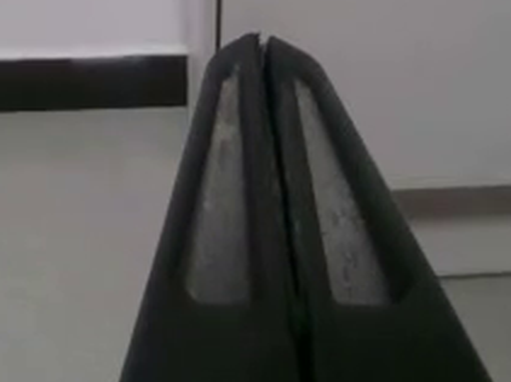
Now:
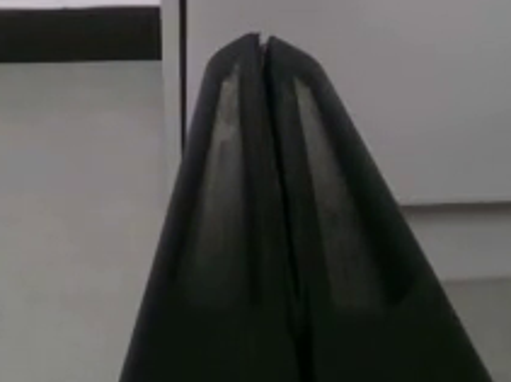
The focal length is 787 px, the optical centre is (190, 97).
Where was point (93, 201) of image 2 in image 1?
[129, 217]
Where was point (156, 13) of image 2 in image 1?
[182, 60]
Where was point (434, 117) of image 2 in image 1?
[419, 99]
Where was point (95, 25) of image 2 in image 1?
[127, 71]
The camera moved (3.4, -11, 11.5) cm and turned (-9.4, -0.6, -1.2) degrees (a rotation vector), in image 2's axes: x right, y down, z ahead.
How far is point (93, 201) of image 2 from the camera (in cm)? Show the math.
In image 1: (129, 217)
Lens distortion: small
Without the rotation = (129, 217) rotated by (9.4, 0.6, 1.2) degrees = (137, 86)
Shift in y = 86 - 201 = -115 px
Pixels from centre = 86 - 97 = -11 px
Depth = (focal length * move down - pixels from centre * move ahead) / shift = (787 * (-11) - (-11) * 11.5) / (-115) = (-8657 - (-126.5)) / (-115) = -8530.5 / (-115) = 74.2 cm
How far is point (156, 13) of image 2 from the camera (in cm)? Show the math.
In image 1: (182, 60)
Lens distortion: small
Without the rotation = (182, 60) rotated by (9.4, 0.6, 1.2) degrees = (192, -72)
Shift in y = -72 - 13 = -85 px
Pixels from centre = -72 - 97 = -169 px
Depth = (focal length * move down - pixels from centre * move ahead) / shift = (787 * (-11) - (-169) * 11.5) / (-85) = (-8657 - (-1943.5)) / (-85) = -6713.5 / (-85) = 79.0 cm
